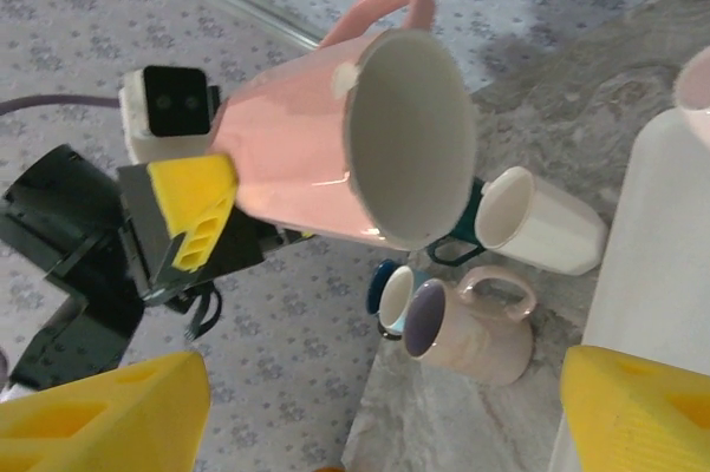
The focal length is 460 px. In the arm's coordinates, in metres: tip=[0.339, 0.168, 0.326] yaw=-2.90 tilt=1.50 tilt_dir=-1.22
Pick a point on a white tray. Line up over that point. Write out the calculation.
White tray: at (676, 290)
Going straight down, the gripper lands: right of the image
Gap right in the image ≈ -0.037 m
Gap up in the image ≈ 0.208 m
Image right, in the arm's axes = (cos(yaw), sin(yaw)) = (cos(-2.90), sin(-2.90)) = (-0.971, -0.239)
Image up, in the arm's axes = (-sin(yaw), cos(yaw)) = (0.239, -0.971)
Move = gap right · image right + gap up · image up = -0.037 · (-0.971, -0.239) + 0.208 · (0.239, -0.971) = (0.086, -0.193) m
New position = tip + move = (0.339, 0.168) + (0.086, -0.193) = (0.425, -0.025) m
Length of the move = √(0.086² + (-0.193)²) = 0.211 m
Already lined up (within 0.02 m)? 0.211 ≥ 0.02, so no
